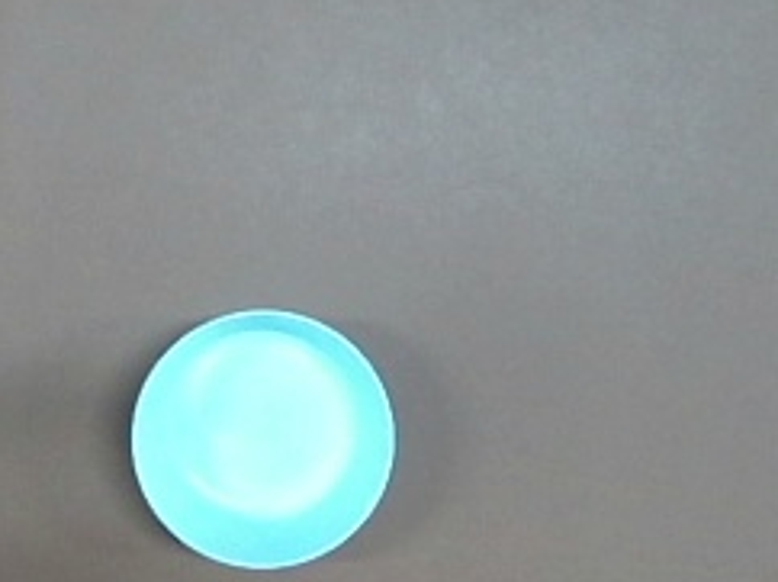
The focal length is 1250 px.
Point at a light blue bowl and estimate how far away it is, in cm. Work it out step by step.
Position in the image: (265, 432)
Endpoints: (133, 440), (393, 440)
Size in pixels = 393 - 133 = 260 px
True size: about 12.3 cm
Depth = focal length * true size / size in pixels = 1250 * 12.3 / 260 = 59.1 cm
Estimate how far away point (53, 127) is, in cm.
60.0
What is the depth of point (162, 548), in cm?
62.7
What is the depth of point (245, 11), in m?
0.591
